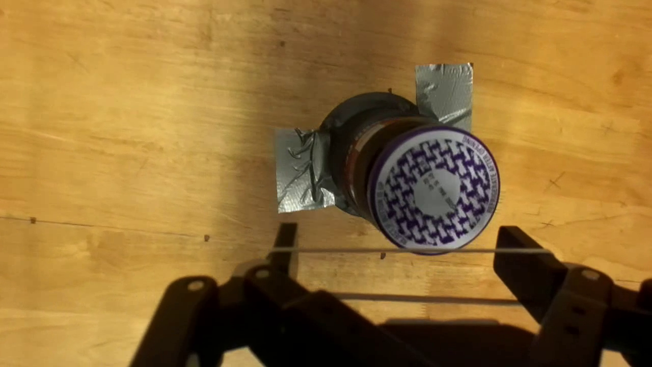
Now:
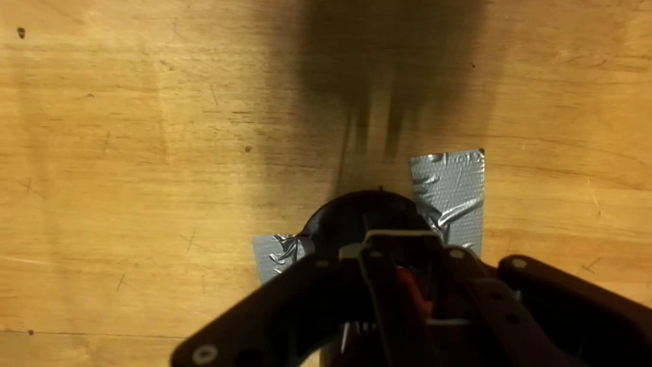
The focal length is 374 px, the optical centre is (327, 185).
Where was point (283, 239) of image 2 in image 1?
[302, 133]
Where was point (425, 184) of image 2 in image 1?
[426, 91]
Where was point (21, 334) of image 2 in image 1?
[22, 222]
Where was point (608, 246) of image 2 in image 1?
[569, 163]
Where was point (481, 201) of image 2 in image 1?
[469, 110]
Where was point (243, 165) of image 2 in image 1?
[276, 58]
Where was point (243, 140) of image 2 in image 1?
[280, 35]
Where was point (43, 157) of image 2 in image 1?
[98, 31]
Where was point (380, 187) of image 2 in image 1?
[389, 90]
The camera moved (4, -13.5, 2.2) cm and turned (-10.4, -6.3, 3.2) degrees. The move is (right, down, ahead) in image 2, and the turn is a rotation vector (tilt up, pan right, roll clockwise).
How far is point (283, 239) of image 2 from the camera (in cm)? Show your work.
In image 1: (302, 133)
Lens distortion: small
With the camera's turn undone = (302, 133) rotated by (10.4, 6.3, -3.2) degrees = (338, 62)
Disparity in y = 62 - 239 = -177 px
Pixels from centre = 62 - 185 = -123 px
Depth = (focal length · move down - pixels from centre · move ahead) / disparity = (374 · (-13.5) - (-123) · 2.2) / (-177) = (-5049 - (-270.6)) / (-177) = -4778.4 / (-177) = 27.0 cm
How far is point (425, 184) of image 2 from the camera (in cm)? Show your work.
In image 1: (426, 91)
Lens distortion: small
With the camera's turn undone = (426, 91) rotated by (10.4, 6.3, -3.2) degrees = (472, 2)
Disparity in y = 2 - 184 = -182 px
Pixels from centre = 2 - 185 = -183 px
Depth = (focal length · move down - pixels from centre · move ahead) / disparity = (374 · (-13.5) - (-183) · 2.2) / (-182) = (-5049 - (-402.6)) / (-182) = -4646.4 / (-182) = 25.5 cm
